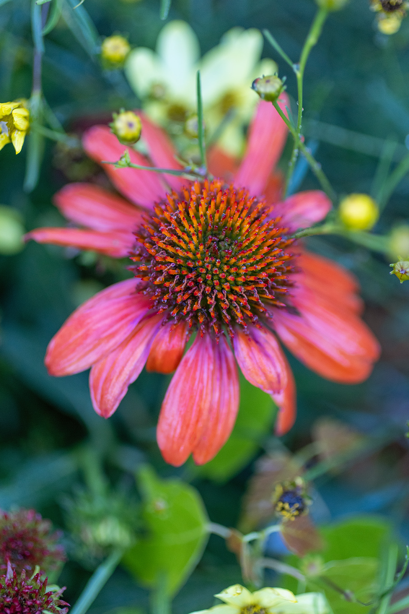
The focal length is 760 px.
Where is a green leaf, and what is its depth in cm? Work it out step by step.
Position in the image: (168, 533)
Edges: (163, 589), (171, 480)
Size in pixels = √((171 - 163)² + (589 - 480)²) = 109 px
Real size ≈ 2.9 cm
Distance = focal length × real size / size in pixels = 760 × 2.9 / 109 = 20.2 cm
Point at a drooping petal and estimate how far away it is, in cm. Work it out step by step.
Position in the image: (200, 403)
Edges: (179, 465), (221, 338)
Size in pixels = √((221 - 179)² + (465 - 338)²) = 134 px
Real size ≈ 3.0 cm
Distance = focal length × real size / size in pixels = 760 × 3.0 / 134 = 17.0 cm
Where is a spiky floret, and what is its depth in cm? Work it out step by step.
Position in the image: (213, 257)
Edges: (135, 233), (290, 281)
Size in pixels = √((290 - 135)² + (281 - 233)²) = 162 px
Real size ≈ 3.6 cm
Distance = focal length × real size / size in pixels = 760 × 3.6 / 162 = 16.9 cm
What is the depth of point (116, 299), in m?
0.173
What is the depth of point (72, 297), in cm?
26.1
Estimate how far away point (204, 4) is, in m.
0.303
